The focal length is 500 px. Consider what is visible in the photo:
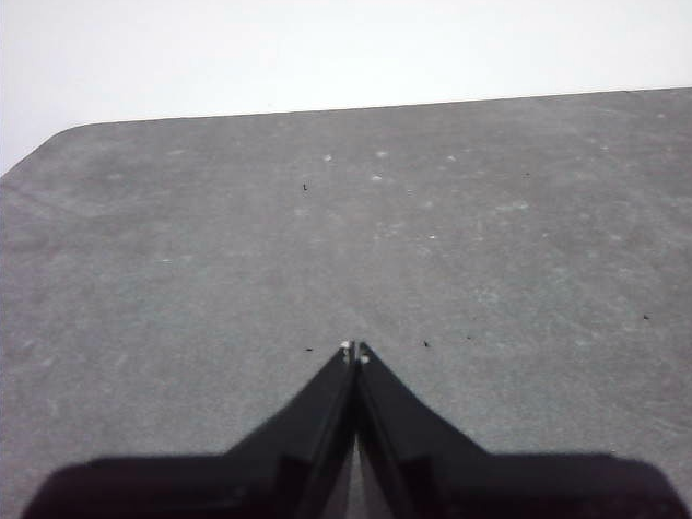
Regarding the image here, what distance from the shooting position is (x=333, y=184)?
1.732 ft

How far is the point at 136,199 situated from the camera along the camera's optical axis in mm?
515

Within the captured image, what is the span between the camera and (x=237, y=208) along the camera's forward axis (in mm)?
488

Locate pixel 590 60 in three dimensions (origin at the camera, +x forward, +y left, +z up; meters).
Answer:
(0.747, -0.369, 0.300)

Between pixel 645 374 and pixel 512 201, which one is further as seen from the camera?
pixel 512 201

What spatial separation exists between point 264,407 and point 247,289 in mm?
115

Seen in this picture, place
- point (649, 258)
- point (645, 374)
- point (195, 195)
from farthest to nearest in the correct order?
1. point (195, 195)
2. point (649, 258)
3. point (645, 374)

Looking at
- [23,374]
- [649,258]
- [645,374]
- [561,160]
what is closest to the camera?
[645,374]

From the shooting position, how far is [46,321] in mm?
350

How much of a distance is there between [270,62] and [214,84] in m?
0.09

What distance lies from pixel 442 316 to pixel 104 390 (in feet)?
0.70

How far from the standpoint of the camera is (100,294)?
0.37 m

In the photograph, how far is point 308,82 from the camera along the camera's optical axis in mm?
733

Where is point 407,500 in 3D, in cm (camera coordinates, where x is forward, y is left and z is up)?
(7.0, -0.9, -3.4)

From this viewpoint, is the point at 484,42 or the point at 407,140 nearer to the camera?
the point at 407,140

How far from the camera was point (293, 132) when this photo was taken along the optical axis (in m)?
0.68

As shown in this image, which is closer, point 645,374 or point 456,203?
point 645,374

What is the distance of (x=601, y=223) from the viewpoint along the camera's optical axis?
433 mm

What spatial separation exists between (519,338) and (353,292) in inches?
4.67

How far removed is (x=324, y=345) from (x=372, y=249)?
120mm

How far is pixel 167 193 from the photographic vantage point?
523mm

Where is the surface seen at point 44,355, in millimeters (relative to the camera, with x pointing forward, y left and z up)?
(321, 192, -61)

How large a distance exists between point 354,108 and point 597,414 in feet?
1.97
